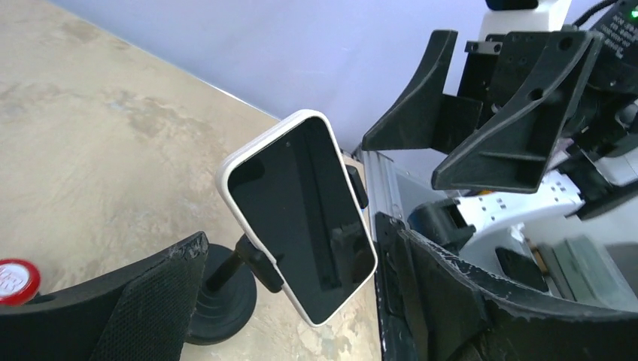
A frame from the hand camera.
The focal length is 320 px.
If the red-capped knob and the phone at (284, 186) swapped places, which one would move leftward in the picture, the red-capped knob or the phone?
The phone.
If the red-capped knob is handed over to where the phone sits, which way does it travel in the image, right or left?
Right.
